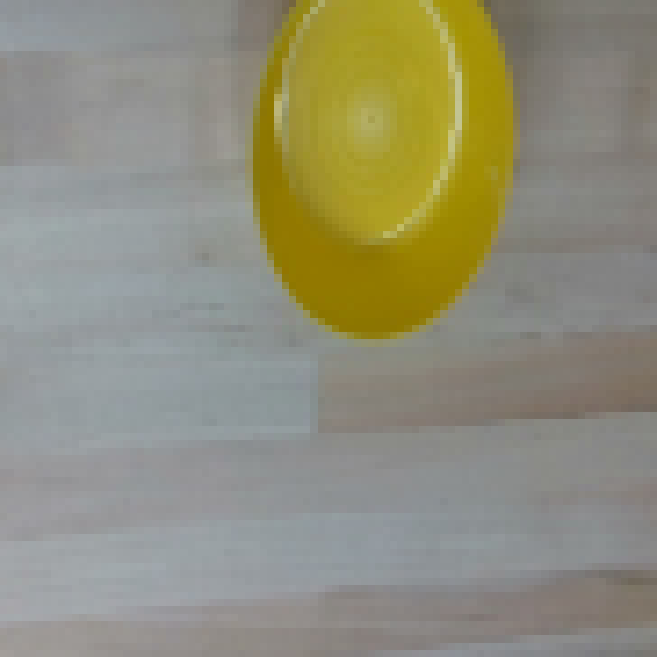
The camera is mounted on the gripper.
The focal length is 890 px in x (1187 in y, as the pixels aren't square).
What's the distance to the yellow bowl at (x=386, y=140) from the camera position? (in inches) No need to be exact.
16 in

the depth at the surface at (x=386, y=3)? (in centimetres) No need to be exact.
39 cm

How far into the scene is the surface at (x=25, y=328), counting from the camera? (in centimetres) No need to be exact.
41 cm

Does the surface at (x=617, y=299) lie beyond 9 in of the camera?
yes

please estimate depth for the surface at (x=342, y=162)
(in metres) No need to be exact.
0.41 m

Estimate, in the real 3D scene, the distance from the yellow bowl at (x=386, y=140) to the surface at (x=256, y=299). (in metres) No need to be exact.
0.08 m

